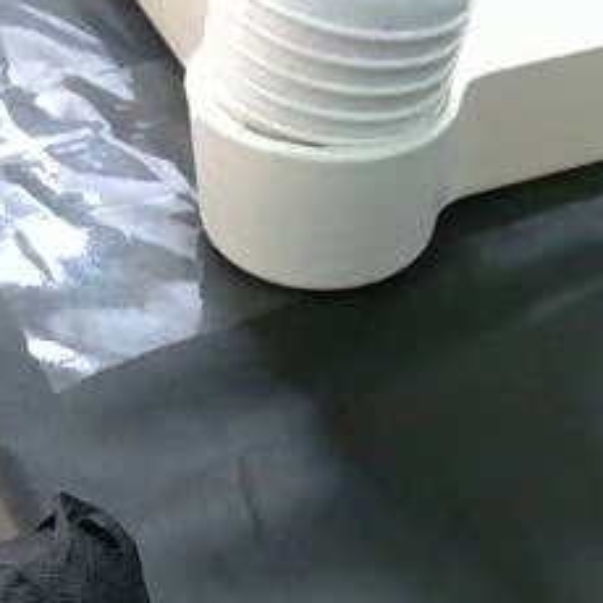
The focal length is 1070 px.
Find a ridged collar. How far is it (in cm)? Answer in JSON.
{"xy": [347, 69], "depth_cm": 20.5}
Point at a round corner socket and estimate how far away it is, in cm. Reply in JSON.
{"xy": [321, 211], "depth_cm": 22.7}
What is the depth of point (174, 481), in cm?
21.4
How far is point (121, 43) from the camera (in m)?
0.302
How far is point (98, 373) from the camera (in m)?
0.232
